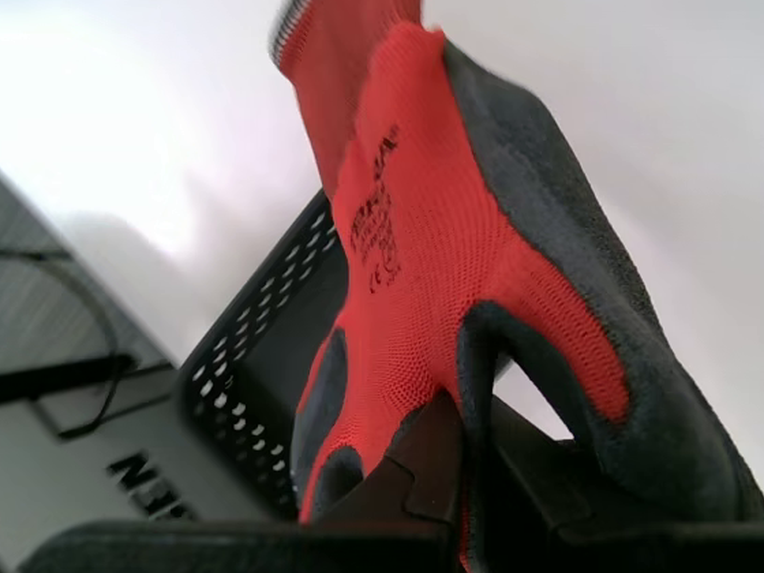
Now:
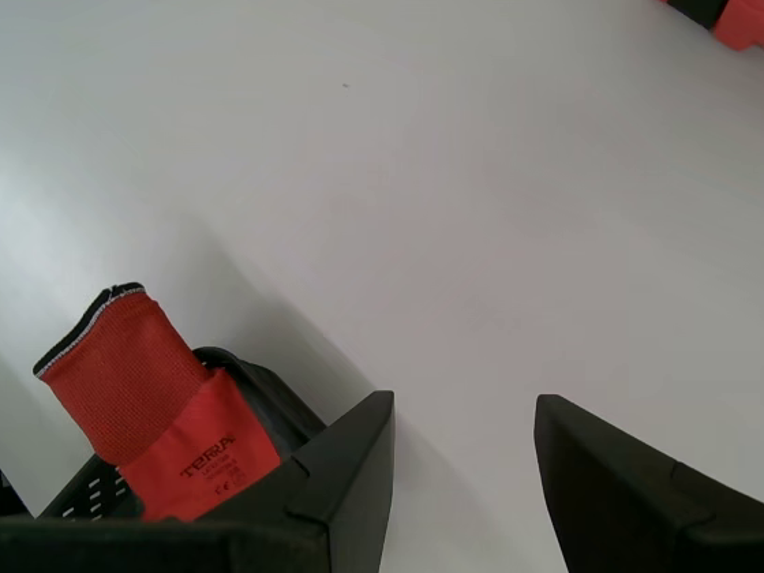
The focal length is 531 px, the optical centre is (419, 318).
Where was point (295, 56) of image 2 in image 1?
out of view
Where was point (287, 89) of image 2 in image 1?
out of view
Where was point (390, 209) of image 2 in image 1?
out of view
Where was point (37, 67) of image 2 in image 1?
out of view
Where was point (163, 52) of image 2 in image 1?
out of view
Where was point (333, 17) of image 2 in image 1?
out of view
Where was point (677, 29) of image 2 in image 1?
out of view
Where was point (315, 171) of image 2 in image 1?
out of view
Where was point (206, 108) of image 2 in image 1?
out of view
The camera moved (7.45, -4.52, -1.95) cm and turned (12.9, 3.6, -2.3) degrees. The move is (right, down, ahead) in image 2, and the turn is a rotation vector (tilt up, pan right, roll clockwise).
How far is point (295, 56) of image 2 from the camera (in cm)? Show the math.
In image 1: out of view, so can't triangulate
Depth ≈ 37.2 cm
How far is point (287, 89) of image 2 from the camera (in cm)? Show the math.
In image 1: out of view, so can't triangulate
Depth ≈ 37.0 cm
